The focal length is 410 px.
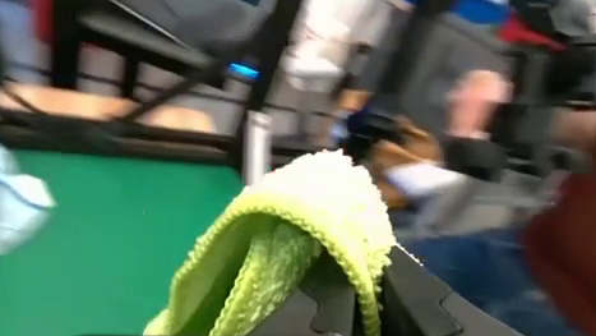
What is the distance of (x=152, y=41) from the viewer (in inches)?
32.67

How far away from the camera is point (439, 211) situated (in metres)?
1.240

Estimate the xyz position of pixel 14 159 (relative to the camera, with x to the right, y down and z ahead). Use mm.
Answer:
(-357, -11, 528)

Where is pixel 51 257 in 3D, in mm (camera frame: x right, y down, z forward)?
(-258, 94, 435)

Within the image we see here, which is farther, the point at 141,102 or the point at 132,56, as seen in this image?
the point at 132,56

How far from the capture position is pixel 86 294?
0.416m

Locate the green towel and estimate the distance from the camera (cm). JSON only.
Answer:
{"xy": [360, 284], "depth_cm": 7.6}

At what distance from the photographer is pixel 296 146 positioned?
0.794m

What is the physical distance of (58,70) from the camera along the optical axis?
85.3 cm

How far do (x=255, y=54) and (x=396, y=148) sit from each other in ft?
2.242

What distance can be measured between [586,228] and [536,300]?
5.93 inches

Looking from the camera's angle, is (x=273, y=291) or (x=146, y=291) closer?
(x=273, y=291)

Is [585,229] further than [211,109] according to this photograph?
No

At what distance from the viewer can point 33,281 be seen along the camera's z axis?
407 millimetres

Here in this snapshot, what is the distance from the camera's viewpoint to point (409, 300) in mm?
67

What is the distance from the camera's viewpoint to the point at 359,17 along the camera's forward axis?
3087 mm

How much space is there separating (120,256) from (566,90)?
50.1 cm

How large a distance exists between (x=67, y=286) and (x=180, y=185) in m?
0.222
